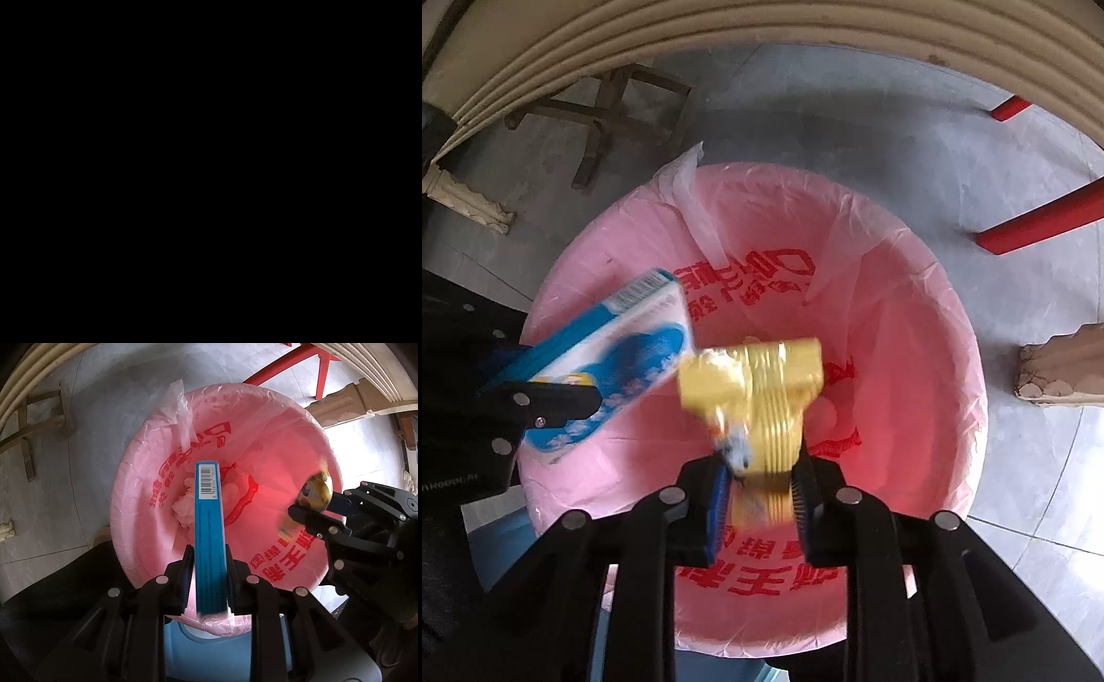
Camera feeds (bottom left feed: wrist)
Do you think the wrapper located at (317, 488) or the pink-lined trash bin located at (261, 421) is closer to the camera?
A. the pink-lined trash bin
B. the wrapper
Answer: B.
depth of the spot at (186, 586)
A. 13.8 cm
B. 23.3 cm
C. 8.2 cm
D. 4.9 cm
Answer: C.
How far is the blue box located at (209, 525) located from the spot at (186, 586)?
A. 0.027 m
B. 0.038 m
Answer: B.
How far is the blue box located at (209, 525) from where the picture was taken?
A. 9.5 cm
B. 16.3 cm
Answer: A.
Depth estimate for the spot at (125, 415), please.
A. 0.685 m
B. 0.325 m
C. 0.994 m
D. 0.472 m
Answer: B.
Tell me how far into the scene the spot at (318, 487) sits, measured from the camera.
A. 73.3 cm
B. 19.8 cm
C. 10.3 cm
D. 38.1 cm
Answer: C.
